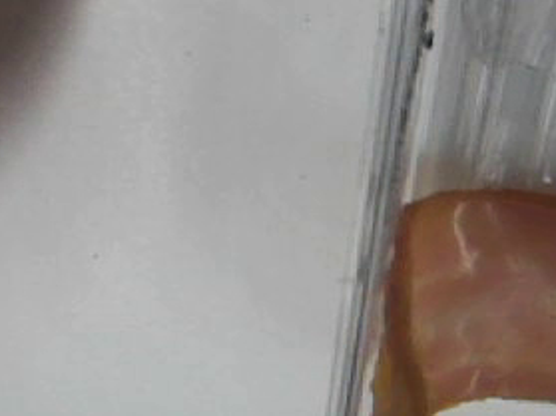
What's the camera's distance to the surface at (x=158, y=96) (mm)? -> 170 millimeters
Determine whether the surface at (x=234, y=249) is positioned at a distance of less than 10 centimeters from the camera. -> no
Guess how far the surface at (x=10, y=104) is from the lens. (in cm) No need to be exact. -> 17 centimeters
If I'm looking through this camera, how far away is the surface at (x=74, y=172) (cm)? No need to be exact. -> 18 centimeters
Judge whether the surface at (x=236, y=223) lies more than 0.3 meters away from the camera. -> no
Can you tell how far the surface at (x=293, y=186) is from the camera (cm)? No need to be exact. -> 17 centimeters
